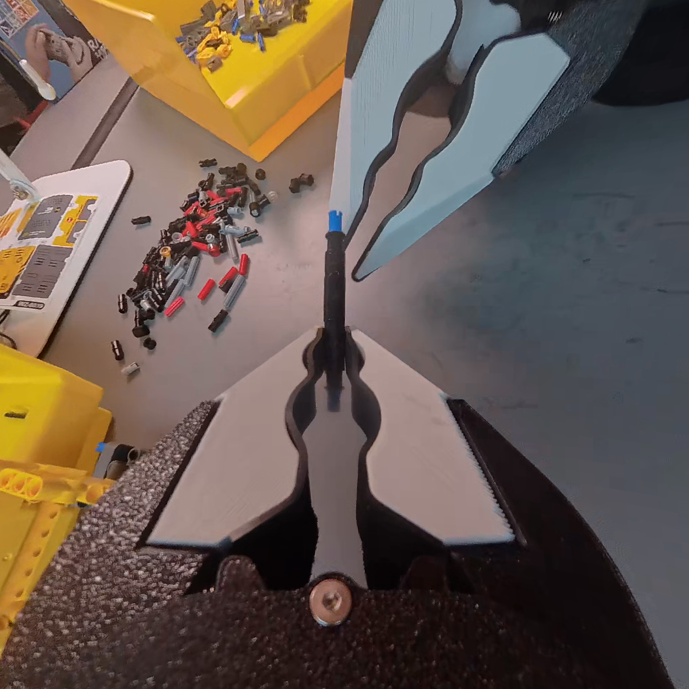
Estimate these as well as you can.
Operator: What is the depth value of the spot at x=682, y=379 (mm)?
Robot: Approx. 146 mm.
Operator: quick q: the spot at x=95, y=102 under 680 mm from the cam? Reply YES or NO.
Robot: YES.
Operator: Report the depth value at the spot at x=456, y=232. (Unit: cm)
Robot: Approx. 21.3 cm.
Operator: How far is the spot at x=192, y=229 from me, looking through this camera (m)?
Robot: Approx. 0.278 m.
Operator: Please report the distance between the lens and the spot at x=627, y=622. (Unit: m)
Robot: Approx. 0.051 m.
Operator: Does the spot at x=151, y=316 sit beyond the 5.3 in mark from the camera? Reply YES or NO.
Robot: YES.
